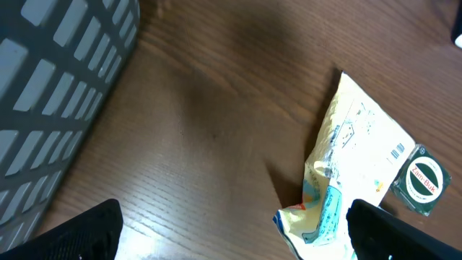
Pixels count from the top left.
Should a hand pushing the yellow-white pouch toward the gripper rest on its right side, camera's view?
Answer:
yes
If the image were rotated by two quarter turns, would the yellow-white pouch sit on the left or right?
Answer:
left
